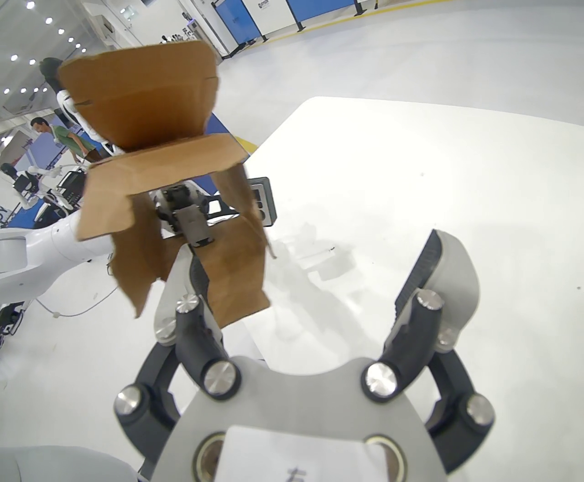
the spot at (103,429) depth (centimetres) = 130.2
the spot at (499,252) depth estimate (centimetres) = 28.1
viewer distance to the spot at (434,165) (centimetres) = 39.1
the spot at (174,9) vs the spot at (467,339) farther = spot at (174,9)
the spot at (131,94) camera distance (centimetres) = 10.8
